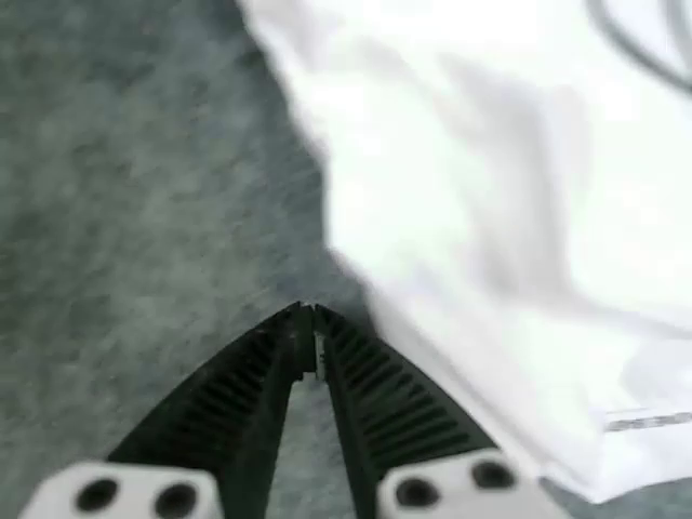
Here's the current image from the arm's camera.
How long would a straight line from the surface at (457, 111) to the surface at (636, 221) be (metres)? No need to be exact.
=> 0.07 metres
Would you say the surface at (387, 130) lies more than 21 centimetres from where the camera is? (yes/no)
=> no
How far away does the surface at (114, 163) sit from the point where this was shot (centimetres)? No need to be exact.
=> 13 centimetres
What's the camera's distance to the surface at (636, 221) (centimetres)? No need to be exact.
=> 15 centimetres
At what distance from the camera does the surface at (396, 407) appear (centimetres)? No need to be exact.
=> 10 centimetres
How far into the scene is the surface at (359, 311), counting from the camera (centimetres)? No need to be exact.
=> 16 centimetres
